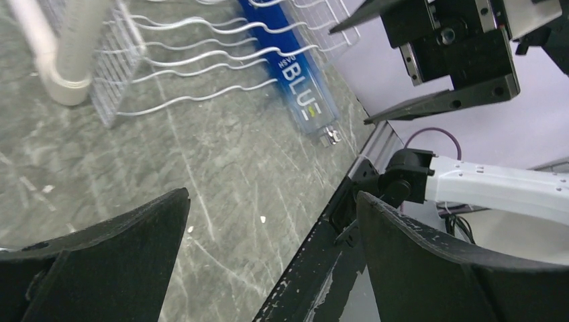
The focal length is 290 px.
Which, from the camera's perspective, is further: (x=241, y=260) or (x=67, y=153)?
(x=241, y=260)

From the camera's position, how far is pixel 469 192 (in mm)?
416

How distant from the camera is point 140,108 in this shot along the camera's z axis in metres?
0.351

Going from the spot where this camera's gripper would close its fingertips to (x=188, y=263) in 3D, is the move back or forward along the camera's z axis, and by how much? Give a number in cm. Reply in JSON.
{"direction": "forward", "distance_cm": 17.6}

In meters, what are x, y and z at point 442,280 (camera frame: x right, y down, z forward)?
(0.038, 0.028, 0.069)

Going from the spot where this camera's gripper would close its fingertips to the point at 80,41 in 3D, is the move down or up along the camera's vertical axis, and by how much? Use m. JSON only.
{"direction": "up", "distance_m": 0.113}

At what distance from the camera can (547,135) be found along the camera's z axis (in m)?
0.600

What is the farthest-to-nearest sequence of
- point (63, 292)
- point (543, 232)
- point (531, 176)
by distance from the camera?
point (543, 232), point (531, 176), point (63, 292)

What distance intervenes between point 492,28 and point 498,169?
0.246 metres

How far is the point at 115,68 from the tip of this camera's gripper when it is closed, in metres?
0.196

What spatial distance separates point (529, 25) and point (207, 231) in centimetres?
37.3

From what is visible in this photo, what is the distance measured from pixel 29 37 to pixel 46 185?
0.484ft

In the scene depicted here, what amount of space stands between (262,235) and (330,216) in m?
0.145

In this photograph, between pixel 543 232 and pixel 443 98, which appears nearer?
pixel 443 98

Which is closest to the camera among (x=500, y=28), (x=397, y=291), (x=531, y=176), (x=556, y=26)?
(x=397, y=291)

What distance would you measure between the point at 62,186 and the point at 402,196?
44.2 cm

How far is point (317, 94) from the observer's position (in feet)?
1.554

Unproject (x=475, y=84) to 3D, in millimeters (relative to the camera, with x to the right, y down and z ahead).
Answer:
(171, -70, 255)

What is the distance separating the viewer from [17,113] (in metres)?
0.273

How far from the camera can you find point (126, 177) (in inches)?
12.41

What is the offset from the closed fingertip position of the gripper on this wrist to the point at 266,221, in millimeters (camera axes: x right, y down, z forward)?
(-19, 65, 263)

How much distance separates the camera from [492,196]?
40.2 cm

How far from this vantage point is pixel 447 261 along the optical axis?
6.7 centimetres

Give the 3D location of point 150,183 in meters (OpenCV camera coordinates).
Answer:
(-0.152, 0.024, 0.329)

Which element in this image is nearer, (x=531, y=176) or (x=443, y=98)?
(x=443, y=98)

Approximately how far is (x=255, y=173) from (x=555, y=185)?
1.298 feet

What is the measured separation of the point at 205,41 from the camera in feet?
1.395
